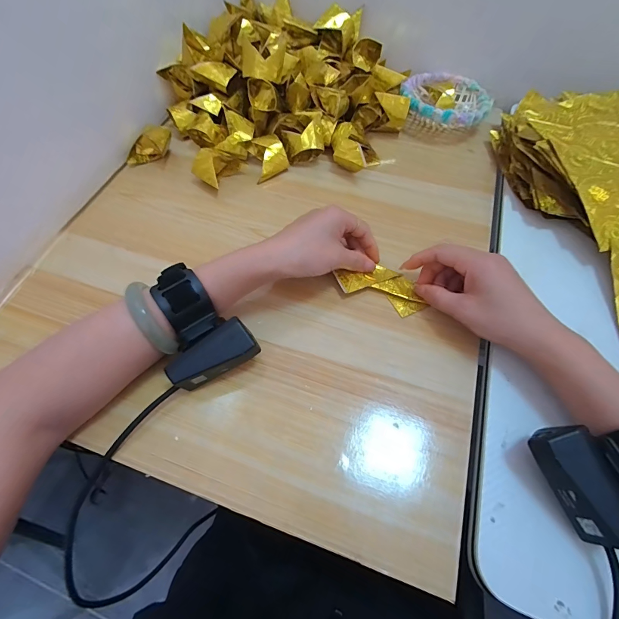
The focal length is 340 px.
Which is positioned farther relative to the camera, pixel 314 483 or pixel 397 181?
pixel 397 181

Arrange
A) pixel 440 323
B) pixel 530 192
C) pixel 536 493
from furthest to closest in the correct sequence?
pixel 530 192, pixel 440 323, pixel 536 493

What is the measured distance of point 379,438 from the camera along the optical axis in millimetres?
267

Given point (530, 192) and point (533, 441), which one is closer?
point (533, 441)

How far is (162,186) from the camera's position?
0.421 metres

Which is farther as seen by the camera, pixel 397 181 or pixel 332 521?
pixel 397 181

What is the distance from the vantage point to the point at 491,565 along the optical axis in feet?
0.720

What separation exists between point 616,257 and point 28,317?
0.582 meters

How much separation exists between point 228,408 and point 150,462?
0.068 metres

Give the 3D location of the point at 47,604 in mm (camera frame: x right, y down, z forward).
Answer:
(-730, 823, 942)

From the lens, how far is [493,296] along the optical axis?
0.268 meters

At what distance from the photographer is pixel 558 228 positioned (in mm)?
363

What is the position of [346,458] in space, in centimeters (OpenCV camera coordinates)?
(2.8, 11.4, 25.8)

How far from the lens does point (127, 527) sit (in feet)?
2.788

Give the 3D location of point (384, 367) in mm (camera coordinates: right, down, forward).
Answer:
(66, 51, 298)

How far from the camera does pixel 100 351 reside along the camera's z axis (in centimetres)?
24.3

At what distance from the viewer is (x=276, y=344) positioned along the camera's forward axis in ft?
1.007

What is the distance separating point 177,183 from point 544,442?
45.1cm

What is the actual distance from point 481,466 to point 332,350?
145 millimetres

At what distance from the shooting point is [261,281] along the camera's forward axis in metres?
0.274

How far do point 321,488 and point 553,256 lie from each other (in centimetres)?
32.4

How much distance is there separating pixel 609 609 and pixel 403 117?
1.632ft

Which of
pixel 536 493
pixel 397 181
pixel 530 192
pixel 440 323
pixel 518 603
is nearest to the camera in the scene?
pixel 518 603
